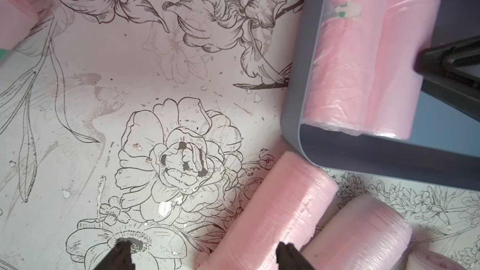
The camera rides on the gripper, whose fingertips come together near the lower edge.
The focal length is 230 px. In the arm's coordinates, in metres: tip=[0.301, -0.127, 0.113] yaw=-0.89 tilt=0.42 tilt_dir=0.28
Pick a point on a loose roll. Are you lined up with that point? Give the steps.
Loose roll: at (265, 227)
Going straight down, the gripper lands at: (186, 178)
Gap right in the picture ~ 0.055 m
Gap up in the picture ~ -0.025 m
Picture right, in the arm's axes = (cos(yaw), sin(yaw)) = (cos(-0.89), sin(-0.89)) = (0.629, -0.777)
Picture up, in the arm's axes = (-sin(yaw), cos(yaw)) = (0.777, 0.629)
Move = gap right * picture right + gap up * picture up = 0.055 * (0.629, -0.777) + (-0.025) * (0.777, 0.629) = (0.015, -0.058) m
Target = tip + move = (0.301, -0.127) + (0.015, -0.058) = (0.316, -0.185) m
Length of the move = sqrt(0.015**2 + (-0.058)**2) = 0.060 m
Lined up (within 0.02 m)? 0.060 >= 0.02, so no
